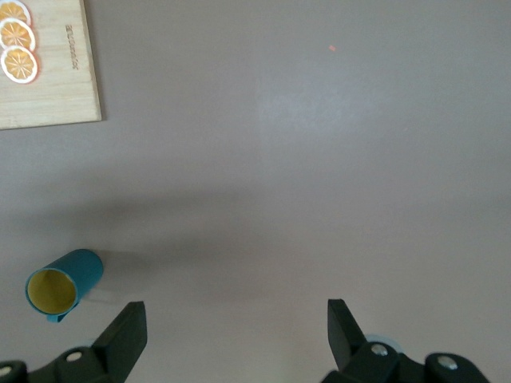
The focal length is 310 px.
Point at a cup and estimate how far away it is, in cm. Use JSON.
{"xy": [56, 287], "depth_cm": 53.9}
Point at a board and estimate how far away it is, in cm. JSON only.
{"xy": [61, 96], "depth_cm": 51.6}
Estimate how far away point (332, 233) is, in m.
0.58
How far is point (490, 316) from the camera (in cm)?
61.1
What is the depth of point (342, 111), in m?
0.55
